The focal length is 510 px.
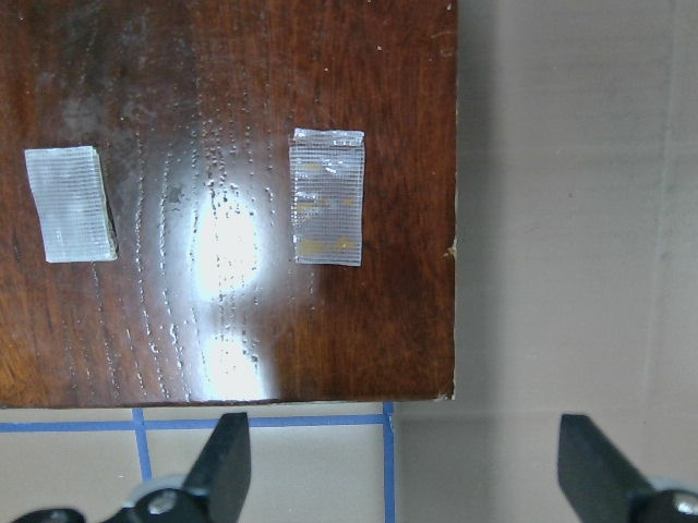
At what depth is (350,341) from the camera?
0.247 m

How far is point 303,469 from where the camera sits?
19.28 inches

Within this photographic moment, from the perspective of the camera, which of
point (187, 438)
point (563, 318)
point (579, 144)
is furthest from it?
point (187, 438)

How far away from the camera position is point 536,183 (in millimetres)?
428

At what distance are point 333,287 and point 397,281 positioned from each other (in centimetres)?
3.1

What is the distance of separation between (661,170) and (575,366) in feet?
0.607

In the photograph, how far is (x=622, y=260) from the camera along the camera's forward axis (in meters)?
0.440

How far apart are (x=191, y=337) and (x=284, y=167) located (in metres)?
0.095

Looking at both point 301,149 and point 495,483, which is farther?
point 495,483

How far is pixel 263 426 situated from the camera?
481 millimetres

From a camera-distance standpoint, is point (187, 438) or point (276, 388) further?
point (187, 438)

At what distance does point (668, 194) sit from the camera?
0.429 meters

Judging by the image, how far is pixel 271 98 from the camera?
0.731ft

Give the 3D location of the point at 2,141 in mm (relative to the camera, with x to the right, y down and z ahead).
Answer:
(-158, -55, 227)

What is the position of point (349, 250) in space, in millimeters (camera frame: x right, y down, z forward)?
(-1, -6, 237)

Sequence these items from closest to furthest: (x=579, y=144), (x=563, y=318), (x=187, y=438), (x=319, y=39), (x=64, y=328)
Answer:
1. (x=319, y=39)
2. (x=64, y=328)
3. (x=579, y=144)
4. (x=563, y=318)
5. (x=187, y=438)

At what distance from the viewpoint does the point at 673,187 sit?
1.402 feet

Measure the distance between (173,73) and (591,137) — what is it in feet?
1.119

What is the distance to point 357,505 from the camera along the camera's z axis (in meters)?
0.498

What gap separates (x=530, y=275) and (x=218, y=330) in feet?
0.976

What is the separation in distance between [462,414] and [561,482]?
34.2 cm

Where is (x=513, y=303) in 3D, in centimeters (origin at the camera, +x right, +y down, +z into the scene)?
(14.3, 3.6, 44.9)

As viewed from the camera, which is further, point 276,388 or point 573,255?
point 573,255
